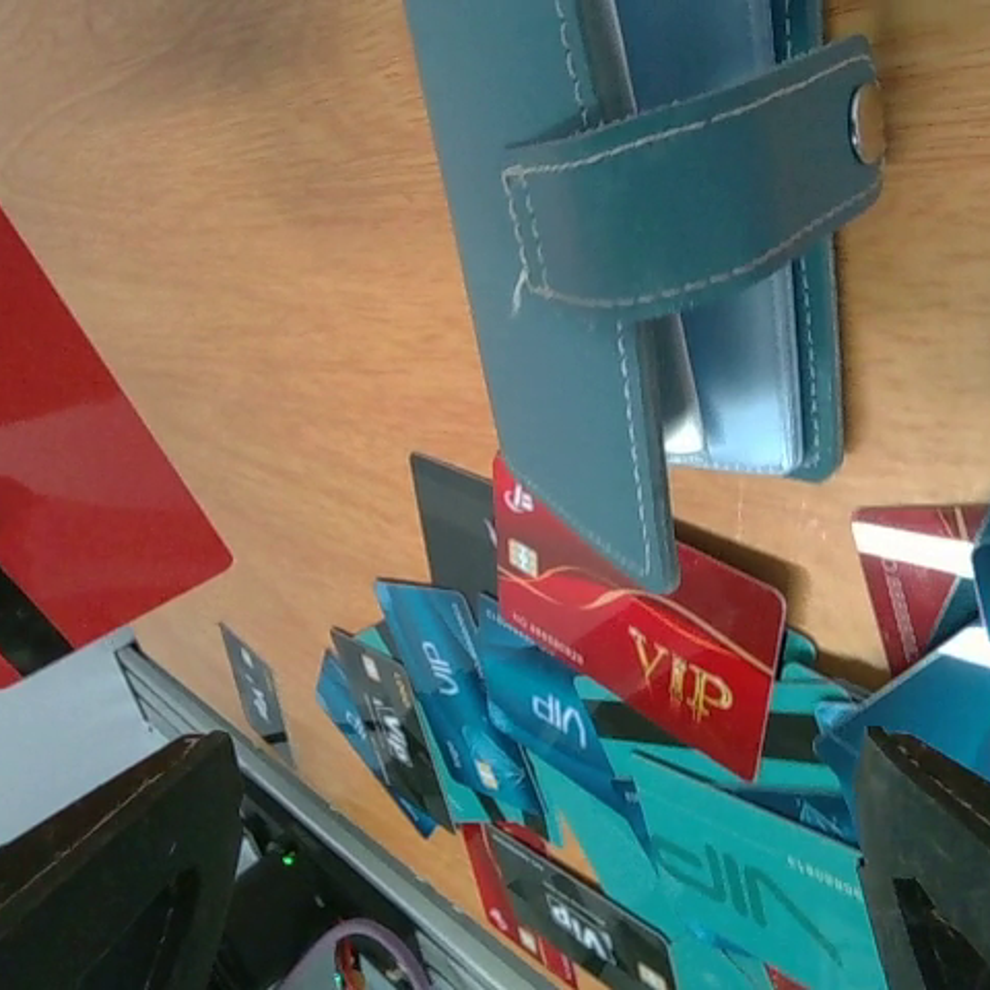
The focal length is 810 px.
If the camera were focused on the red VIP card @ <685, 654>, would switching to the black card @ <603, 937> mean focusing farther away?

yes

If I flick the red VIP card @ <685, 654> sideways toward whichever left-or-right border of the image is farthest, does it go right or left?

left

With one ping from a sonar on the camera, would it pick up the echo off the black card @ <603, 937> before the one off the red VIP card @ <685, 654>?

no

